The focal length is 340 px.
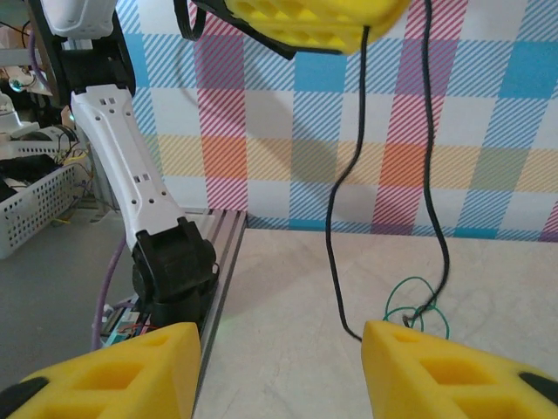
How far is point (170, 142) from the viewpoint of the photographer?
66.2cm

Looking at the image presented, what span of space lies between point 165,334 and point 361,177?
0.62 meters

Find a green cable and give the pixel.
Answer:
(418,305)

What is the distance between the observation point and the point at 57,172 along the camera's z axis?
2.133ft

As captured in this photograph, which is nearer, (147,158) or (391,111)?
(147,158)

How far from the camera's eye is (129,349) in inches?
2.96

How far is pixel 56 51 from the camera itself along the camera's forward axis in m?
0.37

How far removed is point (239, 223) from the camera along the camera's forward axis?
0.68m

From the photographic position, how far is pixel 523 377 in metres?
0.06

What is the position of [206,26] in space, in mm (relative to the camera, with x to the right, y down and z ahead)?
(-113, -302, 558)

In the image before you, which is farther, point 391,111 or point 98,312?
point 391,111

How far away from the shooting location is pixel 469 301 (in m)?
0.50

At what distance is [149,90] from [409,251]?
0.55 meters

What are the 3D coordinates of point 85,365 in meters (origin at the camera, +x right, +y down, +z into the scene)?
(-0.039, 0.032, 0.070)

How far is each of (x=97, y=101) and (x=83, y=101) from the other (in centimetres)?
1.4

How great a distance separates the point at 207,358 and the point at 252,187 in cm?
36.5

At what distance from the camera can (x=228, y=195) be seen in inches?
27.96

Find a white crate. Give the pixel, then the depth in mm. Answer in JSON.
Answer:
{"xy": [35, 210], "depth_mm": 612}

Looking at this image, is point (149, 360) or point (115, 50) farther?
point (115, 50)

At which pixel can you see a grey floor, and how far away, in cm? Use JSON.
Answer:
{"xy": [52, 298], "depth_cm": 49.6}
